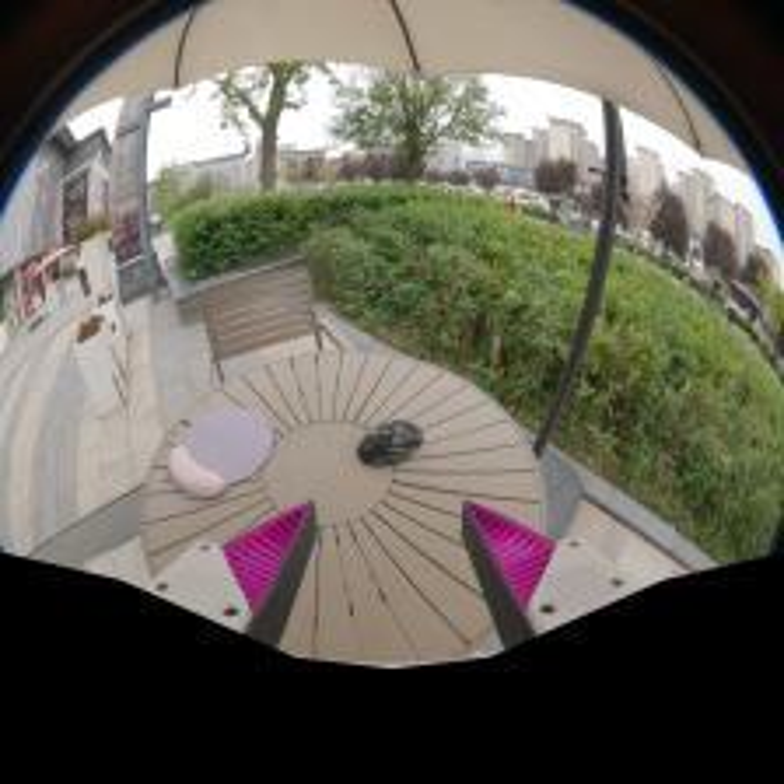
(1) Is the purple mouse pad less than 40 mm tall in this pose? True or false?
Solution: True.
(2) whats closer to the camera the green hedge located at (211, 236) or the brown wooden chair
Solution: The brown wooden chair is nearer.
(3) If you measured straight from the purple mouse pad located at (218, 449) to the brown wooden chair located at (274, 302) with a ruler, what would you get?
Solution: Around 809 mm, point to point.
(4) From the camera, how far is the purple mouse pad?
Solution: 555 mm or so.
